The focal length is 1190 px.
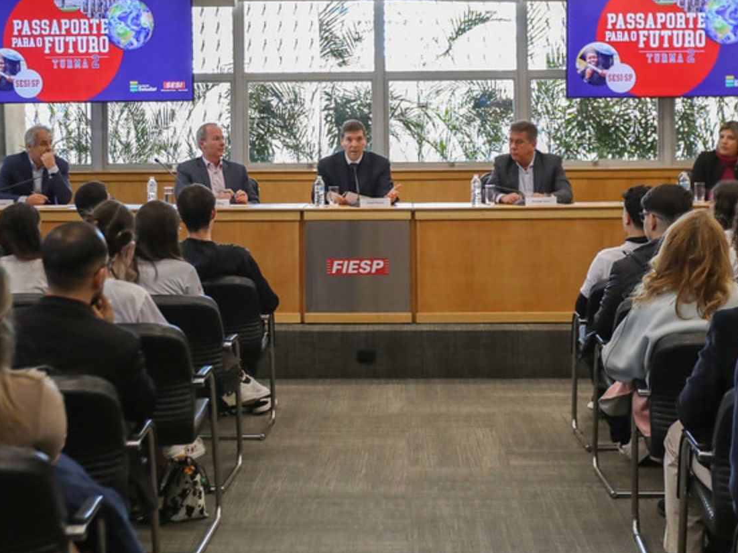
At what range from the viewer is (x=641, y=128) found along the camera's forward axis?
405 inches

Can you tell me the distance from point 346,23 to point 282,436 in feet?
18.6

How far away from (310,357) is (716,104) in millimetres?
5035

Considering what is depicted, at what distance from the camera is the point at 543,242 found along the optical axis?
6917 millimetres

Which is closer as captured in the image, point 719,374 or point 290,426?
point 719,374

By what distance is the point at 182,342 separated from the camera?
362 cm

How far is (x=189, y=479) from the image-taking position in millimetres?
4250

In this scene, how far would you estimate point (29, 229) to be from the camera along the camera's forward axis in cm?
420

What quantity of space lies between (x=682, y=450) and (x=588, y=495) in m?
1.46

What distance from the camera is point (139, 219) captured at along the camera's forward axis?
472cm

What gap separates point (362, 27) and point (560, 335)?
4468 mm

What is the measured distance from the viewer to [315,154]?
10.5 meters

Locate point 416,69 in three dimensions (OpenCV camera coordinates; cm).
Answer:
(41, -180, 1036)

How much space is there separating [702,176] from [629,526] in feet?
15.3

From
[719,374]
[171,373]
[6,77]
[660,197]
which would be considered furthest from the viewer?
[6,77]

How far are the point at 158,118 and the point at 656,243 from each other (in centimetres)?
672

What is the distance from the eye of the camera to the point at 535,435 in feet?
18.1

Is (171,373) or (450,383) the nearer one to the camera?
(171,373)

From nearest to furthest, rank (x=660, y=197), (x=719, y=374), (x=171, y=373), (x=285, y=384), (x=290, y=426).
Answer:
1. (x=719, y=374)
2. (x=171, y=373)
3. (x=660, y=197)
4. (x=290, y=426)
5. (x=285, y=384)

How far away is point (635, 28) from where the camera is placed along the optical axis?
9733mm

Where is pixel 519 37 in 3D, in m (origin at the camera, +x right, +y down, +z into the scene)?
(1.31, -2.07, 10.27)

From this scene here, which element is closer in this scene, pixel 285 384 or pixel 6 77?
pixel 285 384

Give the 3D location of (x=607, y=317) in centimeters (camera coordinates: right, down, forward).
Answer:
(91, 15, 453)
